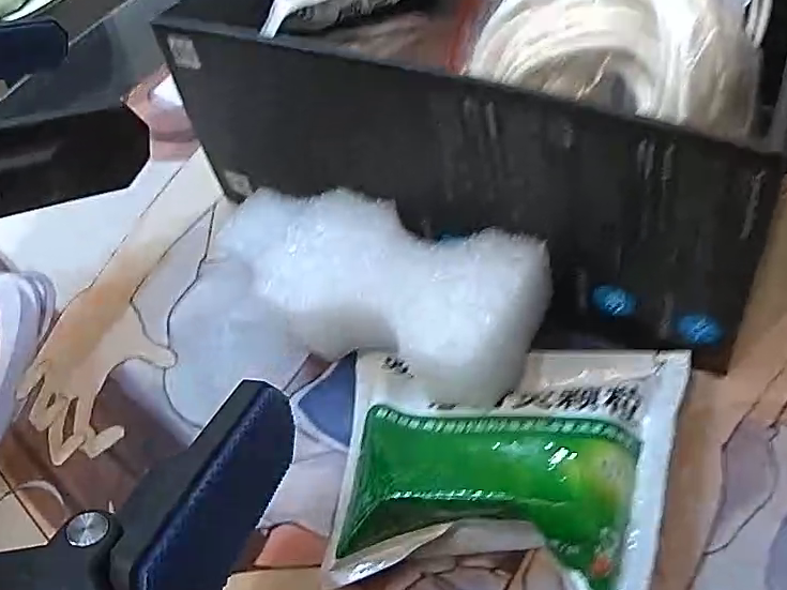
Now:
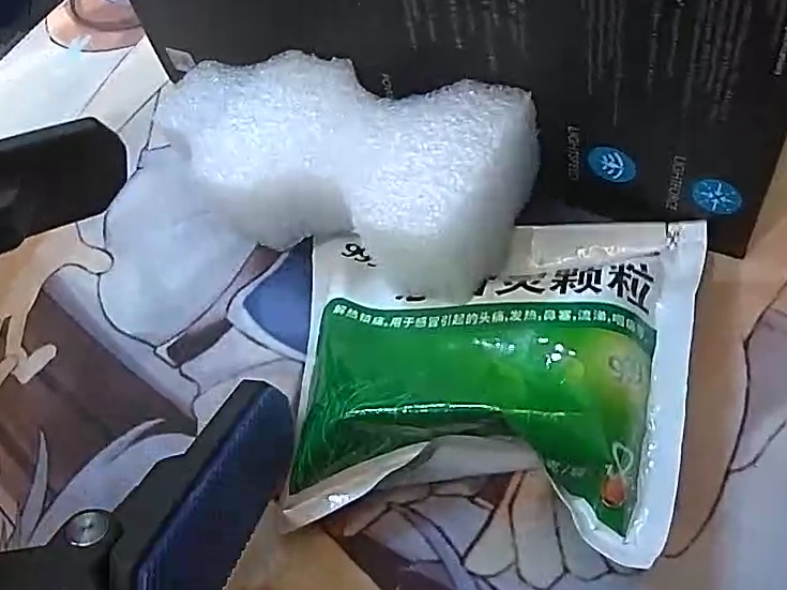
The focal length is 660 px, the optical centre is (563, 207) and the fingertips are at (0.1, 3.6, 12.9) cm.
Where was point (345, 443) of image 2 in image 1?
[383, 521]
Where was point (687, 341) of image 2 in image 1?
[670, 446]
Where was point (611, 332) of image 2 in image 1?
[605, 441]
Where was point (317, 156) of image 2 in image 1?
[364, 287]
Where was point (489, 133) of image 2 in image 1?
[511, 277]
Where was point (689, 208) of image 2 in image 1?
[676, 338]
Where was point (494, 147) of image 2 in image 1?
[513, 289]
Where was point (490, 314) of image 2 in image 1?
[507, 423]
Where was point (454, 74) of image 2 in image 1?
[483, 221]
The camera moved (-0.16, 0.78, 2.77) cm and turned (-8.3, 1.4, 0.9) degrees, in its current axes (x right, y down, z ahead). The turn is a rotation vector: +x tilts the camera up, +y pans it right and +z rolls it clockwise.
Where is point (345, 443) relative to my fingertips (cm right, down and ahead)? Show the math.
In image 1: (383, 521)
Lens distortion: too large to triangulate
Estimated depth ≈ 10.3 cm
Right of the camera ≈ -3.7 cm
Down from the camera ≈ 4.0 cm
From the fingertips = (right, down, depth) − fingertips = (-3.7, 4.0, 10.3) − (0.1, 3.6, 12.9) = (-3.8, 0.4, -2.6) cm
Between the fingers? maybe
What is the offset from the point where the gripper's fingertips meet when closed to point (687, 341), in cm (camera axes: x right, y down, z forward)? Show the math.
In image 1: (670, 446)
Lens distortion: too large to triangulate
Estimated depth ≈ 11.5 cm
Right of the camera = (x − centre x) × depth / focal length = (687 − 563) × 11.5 / 660 = 2.2 cm
Down from the camera = (y − centre y) × depth / focal length = (341 − 207) × 11.5 / 660 = 2.3 cm
From the fingertips = (right, down, depth) − fingertips = (2.2, 2.3, 11.5) − (0.1, 3.6, 12.9) = (2.1, -1.3, -1.4) cm
Between the fingers? maybe
